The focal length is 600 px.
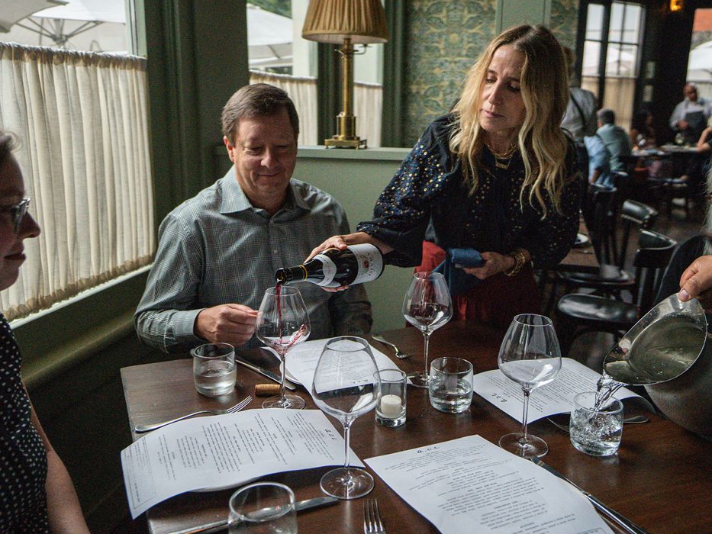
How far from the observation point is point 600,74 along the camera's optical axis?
8.71 m

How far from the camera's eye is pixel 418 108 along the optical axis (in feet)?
18.3

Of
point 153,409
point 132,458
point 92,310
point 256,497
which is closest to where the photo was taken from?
point 256,497

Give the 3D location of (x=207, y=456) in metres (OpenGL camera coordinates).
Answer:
(-0.25, -0.32, -1.02)

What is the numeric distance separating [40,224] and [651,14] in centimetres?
998

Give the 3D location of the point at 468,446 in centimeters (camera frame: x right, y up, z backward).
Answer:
(20, -32, -108)

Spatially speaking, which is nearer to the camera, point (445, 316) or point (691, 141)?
point (445, 316)

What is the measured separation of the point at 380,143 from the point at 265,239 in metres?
3.73

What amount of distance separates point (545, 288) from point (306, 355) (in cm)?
364

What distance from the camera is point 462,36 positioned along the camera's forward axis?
17.5 ft

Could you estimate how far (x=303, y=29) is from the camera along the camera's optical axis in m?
2.97

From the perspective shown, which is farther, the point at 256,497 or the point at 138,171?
the point at 138,171

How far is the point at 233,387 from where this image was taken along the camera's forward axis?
1.31 metres

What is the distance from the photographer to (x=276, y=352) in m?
1.32

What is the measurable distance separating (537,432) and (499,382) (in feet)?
0.70

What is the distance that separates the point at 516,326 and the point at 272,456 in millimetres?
496

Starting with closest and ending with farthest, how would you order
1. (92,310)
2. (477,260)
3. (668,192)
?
(477,260), (92,310), (668,192)

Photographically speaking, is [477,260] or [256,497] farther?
[477,260]

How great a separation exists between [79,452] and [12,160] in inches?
52.7

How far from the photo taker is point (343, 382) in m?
0.94

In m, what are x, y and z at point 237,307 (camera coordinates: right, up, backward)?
(-0.29, -0.10, -1.48)

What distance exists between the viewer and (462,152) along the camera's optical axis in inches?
72.5

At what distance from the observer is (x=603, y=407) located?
3.64ft
